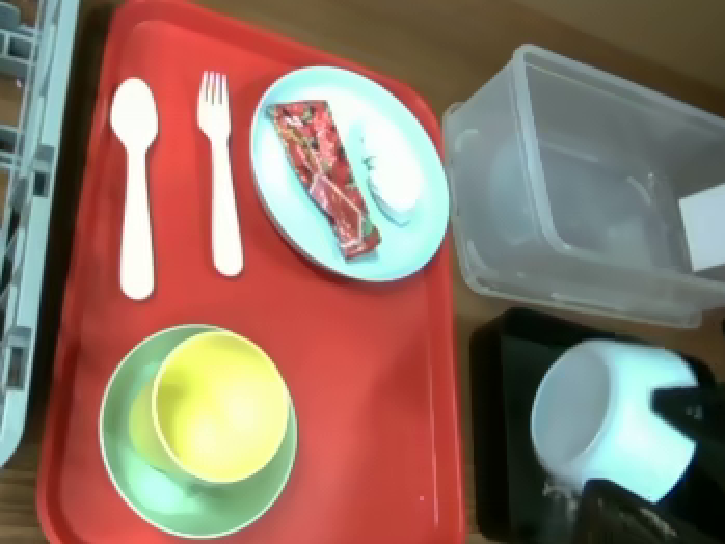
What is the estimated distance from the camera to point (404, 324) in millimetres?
538

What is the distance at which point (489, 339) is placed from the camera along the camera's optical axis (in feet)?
1.886

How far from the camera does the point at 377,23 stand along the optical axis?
2.086 feet

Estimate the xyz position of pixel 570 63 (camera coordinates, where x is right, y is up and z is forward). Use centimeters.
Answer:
(16.9, 17.4, 59.6)

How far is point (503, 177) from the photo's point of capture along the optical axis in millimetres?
563

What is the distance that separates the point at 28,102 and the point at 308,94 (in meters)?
0.225

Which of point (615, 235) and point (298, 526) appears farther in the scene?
point (615, 235)

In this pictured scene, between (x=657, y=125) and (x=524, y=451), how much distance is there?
350 millimetres

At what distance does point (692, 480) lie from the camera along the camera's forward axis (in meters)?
0.653

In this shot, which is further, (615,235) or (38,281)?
(615,235)

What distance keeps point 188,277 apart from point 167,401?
0.130 m

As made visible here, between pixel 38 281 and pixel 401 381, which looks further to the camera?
pixel 401 381

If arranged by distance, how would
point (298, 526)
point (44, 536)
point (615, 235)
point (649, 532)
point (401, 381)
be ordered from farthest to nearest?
1. point (615, 235)
2. point (401, 381)
3. point (298, 526)
4. point (44, 536)
5. point (649, 532)

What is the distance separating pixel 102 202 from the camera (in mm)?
424

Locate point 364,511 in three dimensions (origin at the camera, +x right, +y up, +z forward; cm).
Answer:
(0.0, -16.4, 46.5)

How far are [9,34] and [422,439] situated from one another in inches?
15.92

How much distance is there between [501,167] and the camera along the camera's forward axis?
0.567 metres

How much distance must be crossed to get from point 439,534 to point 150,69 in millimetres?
395

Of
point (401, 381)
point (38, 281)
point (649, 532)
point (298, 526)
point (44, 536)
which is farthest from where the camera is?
point (401, 381)

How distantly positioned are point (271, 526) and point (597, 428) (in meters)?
0.213

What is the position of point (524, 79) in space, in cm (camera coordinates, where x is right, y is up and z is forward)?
(12.3, 15.0, 55.3)

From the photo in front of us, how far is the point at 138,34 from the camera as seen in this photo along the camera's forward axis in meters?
0.481

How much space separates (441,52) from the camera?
67.3cm
